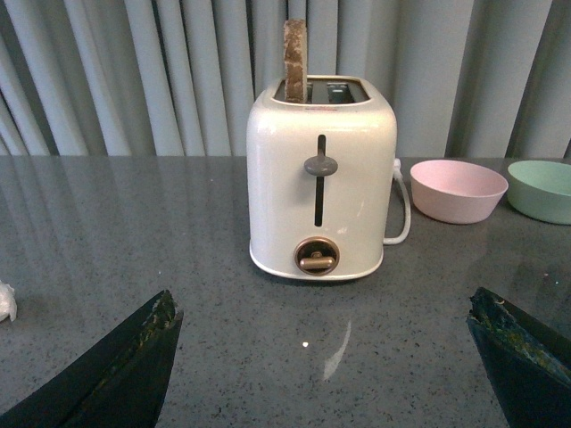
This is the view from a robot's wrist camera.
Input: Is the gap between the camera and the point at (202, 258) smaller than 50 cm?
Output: Yep
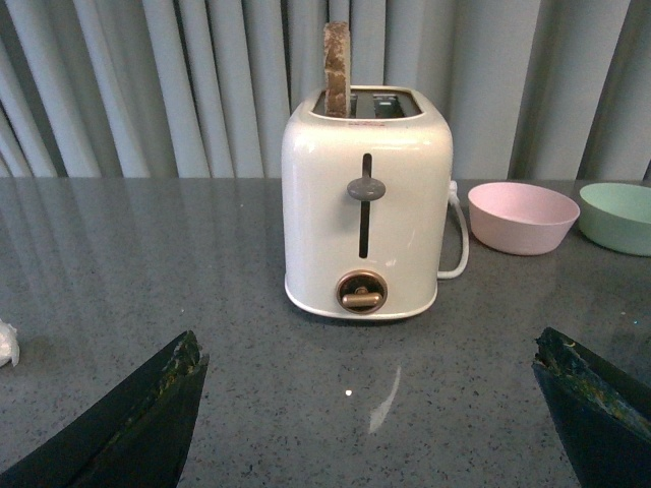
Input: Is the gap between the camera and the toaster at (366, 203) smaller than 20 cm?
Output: Nope
